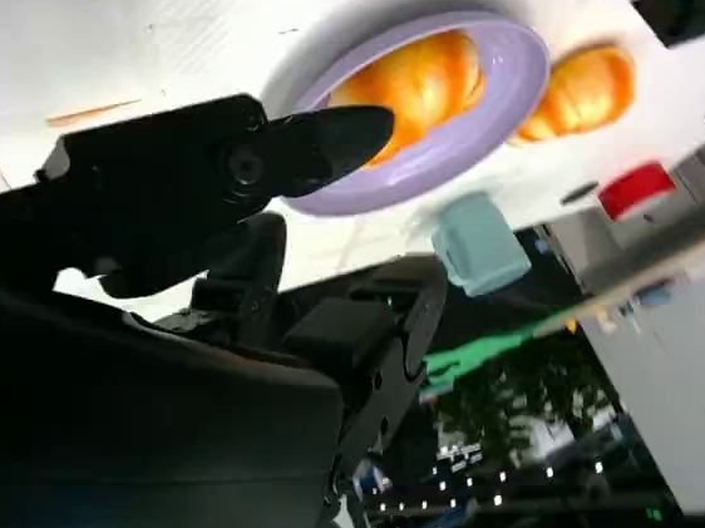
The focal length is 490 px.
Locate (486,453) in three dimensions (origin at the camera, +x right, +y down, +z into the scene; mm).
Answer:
(1242, 1768, 4537)

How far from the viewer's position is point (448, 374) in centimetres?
139.2

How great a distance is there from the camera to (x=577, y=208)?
771 millimetres

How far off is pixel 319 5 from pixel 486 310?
930 millimetres

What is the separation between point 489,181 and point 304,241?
0.690 feet

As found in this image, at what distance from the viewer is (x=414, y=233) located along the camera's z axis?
1.948 ft

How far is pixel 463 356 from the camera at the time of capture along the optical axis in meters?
1.187

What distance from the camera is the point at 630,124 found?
1.736 feet

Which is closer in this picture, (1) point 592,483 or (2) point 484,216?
(2) point 484,216

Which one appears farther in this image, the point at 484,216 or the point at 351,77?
the point at 484,216

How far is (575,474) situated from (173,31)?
4.986m

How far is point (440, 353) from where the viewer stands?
1012 millimetres

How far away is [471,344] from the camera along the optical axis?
3.458 feet

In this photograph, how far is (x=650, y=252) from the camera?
1866mm

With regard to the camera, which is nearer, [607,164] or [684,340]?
[607,164]

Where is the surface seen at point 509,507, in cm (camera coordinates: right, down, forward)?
(144.5, 224.3, 445.9)

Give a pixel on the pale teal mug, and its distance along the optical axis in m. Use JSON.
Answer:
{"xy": [478, 246], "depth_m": 0.529}

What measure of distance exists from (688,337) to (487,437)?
8.749 ft
